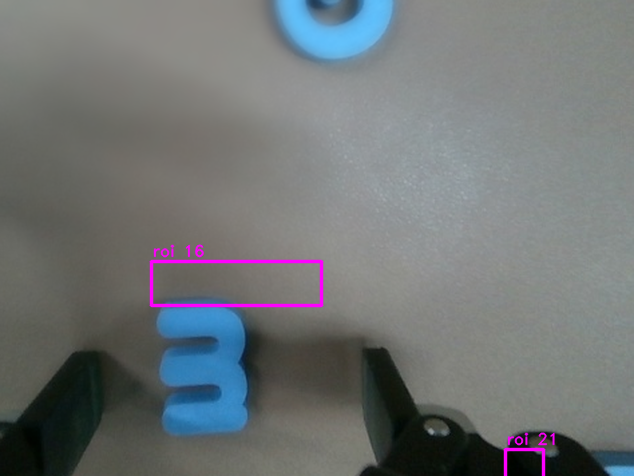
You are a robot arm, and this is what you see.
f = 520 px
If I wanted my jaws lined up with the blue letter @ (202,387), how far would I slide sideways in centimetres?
0.7 cm to the left

